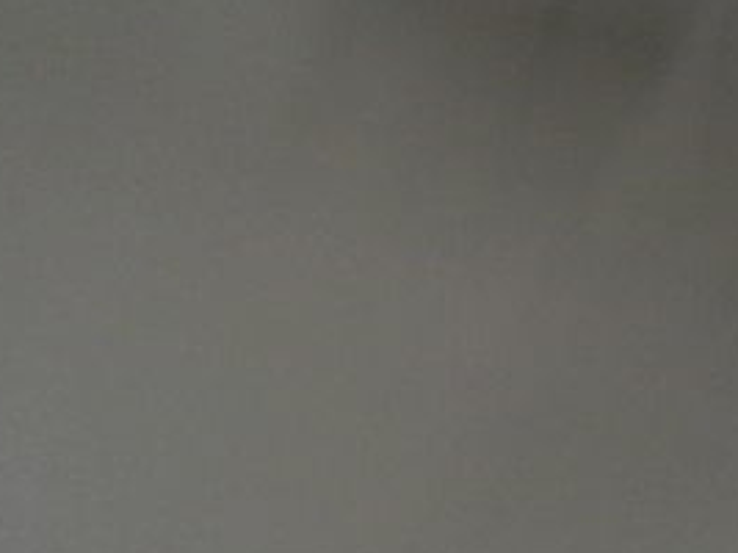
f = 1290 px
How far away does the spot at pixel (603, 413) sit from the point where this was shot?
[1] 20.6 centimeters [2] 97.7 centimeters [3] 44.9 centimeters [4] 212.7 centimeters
[3] 44.9 centimeters
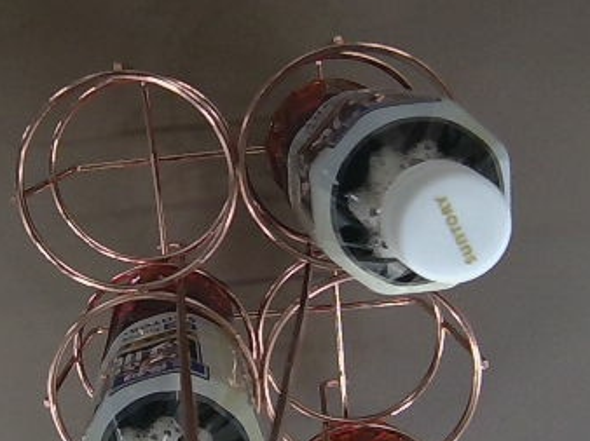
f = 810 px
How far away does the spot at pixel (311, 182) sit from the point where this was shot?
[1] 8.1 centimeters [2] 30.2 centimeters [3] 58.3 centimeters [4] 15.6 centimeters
[2] 30.2 centimeters
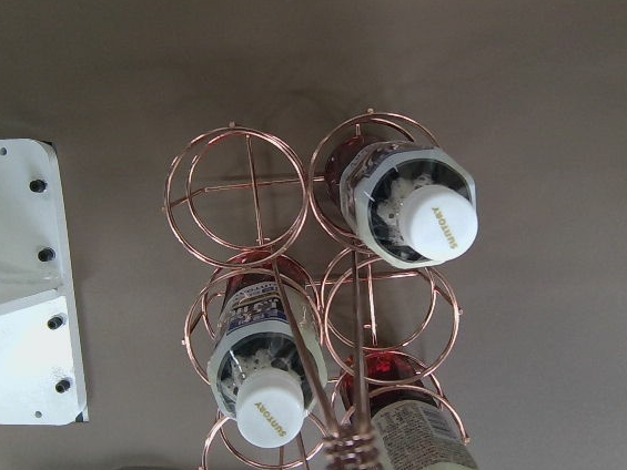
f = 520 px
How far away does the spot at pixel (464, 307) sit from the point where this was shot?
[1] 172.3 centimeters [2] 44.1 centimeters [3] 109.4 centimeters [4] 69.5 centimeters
[2] 44.1 centimeters
